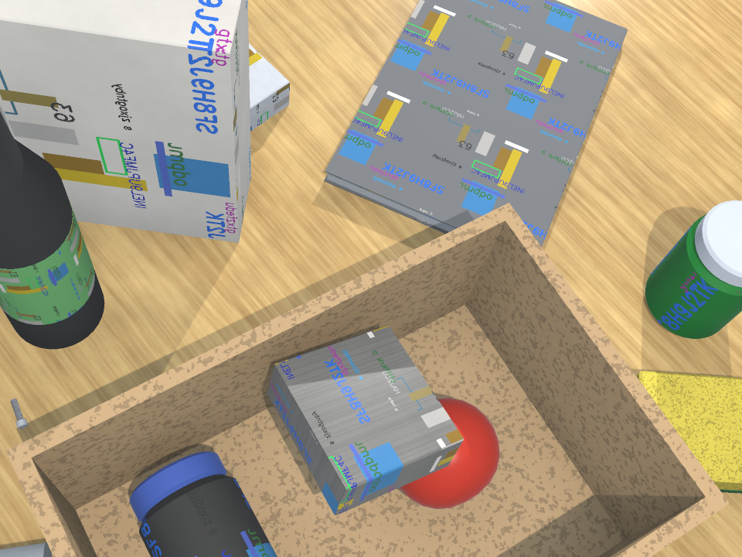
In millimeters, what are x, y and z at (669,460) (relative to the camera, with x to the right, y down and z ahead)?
(157, 96, 483)

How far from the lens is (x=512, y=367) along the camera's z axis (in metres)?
0.607

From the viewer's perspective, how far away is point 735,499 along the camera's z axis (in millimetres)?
594

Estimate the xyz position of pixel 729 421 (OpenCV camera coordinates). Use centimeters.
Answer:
(23.0, 9.1, 58.7)

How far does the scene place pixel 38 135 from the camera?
54.1cm

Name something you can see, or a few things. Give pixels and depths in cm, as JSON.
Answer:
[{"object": "box", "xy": [362, 418], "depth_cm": 48.4}, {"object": "bolt", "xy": [18, 415], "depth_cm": 56.4}]

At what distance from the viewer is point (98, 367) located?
1.926ft

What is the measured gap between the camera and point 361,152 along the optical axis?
0.665 meters

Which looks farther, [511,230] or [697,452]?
[697,452]

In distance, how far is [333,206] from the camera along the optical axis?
2.160 feet

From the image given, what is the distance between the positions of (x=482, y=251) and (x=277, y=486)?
191 millimetres

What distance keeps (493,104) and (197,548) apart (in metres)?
0.393

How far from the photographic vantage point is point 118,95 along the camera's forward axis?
0.498m

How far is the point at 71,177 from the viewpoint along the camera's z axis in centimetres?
58.0

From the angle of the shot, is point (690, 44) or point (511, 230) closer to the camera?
point (511, 230)

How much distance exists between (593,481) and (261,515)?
0.680ft

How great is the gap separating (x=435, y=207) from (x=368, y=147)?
6.8 centimetres

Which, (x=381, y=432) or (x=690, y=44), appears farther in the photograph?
(x=690, y=44)
